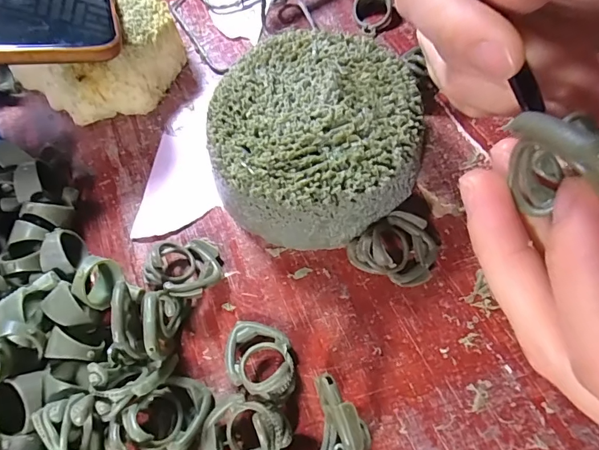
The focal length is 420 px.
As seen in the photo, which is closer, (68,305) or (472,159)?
(68,305)

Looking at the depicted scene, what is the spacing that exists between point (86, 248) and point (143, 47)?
0.387 ft

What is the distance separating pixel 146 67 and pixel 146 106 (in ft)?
0.08

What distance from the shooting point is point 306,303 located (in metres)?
0.21

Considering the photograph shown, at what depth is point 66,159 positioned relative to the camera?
24.4cm

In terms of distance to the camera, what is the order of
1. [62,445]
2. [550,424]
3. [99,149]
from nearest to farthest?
[62,445]
[550,424]
[99,149]

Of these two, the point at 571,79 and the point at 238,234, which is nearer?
the point at 571,79

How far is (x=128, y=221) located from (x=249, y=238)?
71 millimetres

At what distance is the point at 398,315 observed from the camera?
0.20m

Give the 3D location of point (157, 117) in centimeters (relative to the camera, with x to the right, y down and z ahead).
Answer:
(-8.9, -6.7, 25.2)

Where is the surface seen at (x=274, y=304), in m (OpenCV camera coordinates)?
(-0.013, 0.039, 0.208)

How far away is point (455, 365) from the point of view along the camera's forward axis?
195 mm

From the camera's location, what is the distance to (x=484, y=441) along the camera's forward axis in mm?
185

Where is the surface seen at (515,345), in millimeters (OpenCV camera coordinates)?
(93, 52, 197)

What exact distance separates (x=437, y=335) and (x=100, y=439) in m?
0.16

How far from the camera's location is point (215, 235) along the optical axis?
0.22 metres

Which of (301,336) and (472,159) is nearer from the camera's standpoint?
(301,336)

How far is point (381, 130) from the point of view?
7.47 inches

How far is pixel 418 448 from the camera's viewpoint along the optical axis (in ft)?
0.60

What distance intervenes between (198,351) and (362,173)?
0.11 metres

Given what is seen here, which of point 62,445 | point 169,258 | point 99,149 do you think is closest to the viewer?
point 62,445

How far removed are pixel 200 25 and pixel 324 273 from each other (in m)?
0.19

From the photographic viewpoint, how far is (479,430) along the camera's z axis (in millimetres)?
186
